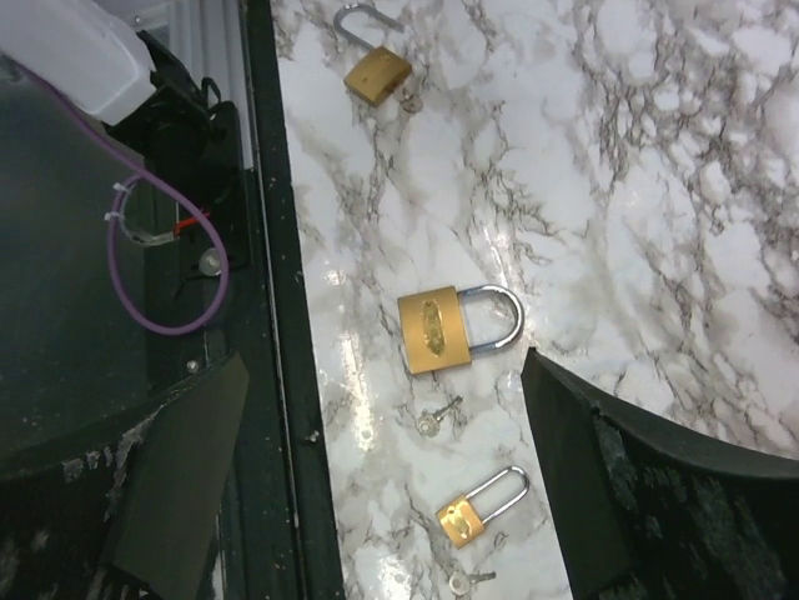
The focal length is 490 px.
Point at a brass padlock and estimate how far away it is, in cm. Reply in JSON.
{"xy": [462, 524], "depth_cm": 35.8}
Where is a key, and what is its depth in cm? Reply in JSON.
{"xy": [428, 424], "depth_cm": 39.4}
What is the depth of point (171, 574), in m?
0.101
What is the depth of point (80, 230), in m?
0.520
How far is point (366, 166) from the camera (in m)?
0.479
